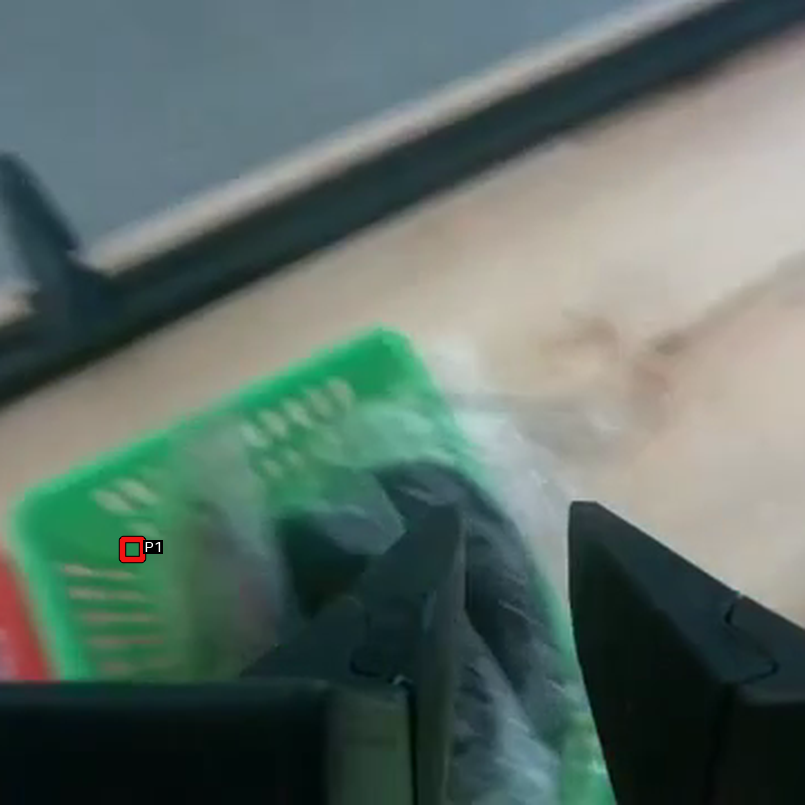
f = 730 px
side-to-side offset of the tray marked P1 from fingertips For the tray marked P1: 11.0 cm left.
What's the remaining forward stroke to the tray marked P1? Approximately 9.6 cm.
